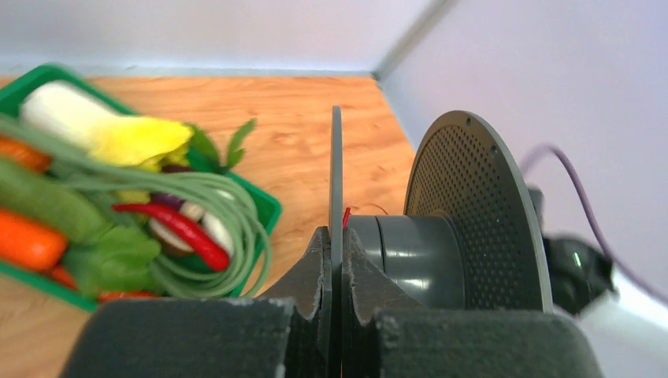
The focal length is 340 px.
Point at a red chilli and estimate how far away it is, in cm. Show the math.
Position in the image: (182, 226)
Edges: (133, 203), (229, 261)
Apparent size = √((229 - 133)² + (261 - 203)²) = 112 px
Actual size ≈ 14.0 cm
Depth = focal length × actual size / apparent size = 340 × 14.0 / 112 = 42.5 cm
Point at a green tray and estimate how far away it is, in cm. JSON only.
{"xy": [50, 72], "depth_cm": 44.2}
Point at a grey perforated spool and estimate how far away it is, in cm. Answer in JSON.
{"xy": [467, 188], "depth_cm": 16.1}
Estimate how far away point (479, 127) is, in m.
0.152
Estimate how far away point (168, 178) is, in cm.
42.7
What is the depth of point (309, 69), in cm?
81.7
